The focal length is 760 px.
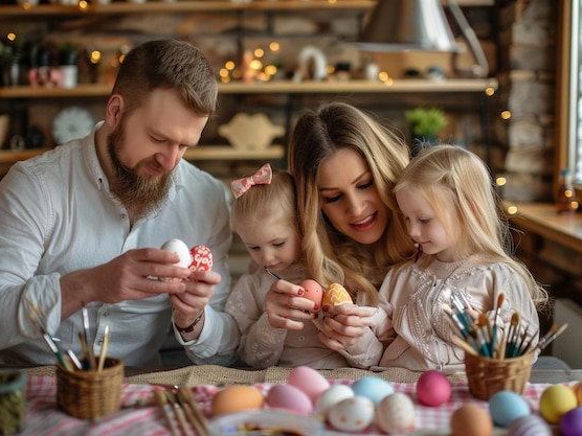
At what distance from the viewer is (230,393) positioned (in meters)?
1.35

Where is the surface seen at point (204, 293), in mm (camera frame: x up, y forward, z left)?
(-178, 1788, 204)

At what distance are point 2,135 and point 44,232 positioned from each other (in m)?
2.94

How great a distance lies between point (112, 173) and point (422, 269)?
2.95ft

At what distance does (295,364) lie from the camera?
6.74 feet

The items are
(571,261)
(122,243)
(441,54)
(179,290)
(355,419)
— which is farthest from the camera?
(441,54)

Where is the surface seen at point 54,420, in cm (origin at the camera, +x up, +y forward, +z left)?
(-36, 134, 42)

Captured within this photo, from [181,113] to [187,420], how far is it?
922 millimetres

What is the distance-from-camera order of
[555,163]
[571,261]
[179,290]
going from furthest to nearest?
[555,163] → [571,261] → [179,290]

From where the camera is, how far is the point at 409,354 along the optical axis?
1.90 m

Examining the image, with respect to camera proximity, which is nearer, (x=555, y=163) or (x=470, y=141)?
(x=555, y=163)

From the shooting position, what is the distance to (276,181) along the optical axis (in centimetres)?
212

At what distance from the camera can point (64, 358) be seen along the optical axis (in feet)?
4.56

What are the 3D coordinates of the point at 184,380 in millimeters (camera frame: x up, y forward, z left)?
(-351, 1636, 230)

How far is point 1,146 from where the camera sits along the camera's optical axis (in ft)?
15.6

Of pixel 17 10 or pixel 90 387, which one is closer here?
pixel 90 387

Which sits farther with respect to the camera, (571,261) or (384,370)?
(571,261)

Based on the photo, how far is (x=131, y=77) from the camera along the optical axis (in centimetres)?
208

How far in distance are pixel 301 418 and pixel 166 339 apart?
4.23ft

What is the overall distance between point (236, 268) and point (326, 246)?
2.69 m

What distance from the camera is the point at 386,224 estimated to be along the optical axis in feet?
6.88

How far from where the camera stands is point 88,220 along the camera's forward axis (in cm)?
210

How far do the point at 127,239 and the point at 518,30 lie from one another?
273cm
